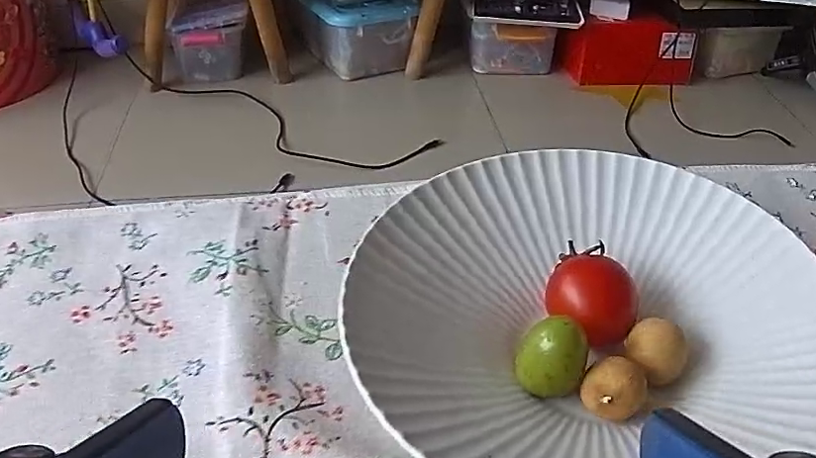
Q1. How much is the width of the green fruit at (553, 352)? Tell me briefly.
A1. The green fruit at (553, 352) is roughly 2.8 cm across.

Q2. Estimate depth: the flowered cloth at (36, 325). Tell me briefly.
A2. The camera sees the flowered cloth at (36, 325) at a depth of 31.6 cm.

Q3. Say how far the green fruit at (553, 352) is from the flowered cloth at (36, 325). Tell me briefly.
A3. Straight-line distance, the green fruit at (553, 352) to the flowered cloth at (36, 325): 23.5 cm.

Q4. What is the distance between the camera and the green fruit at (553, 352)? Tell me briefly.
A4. Measured from the camera, the green fruit at (553, 352) is 27.1 cm away.

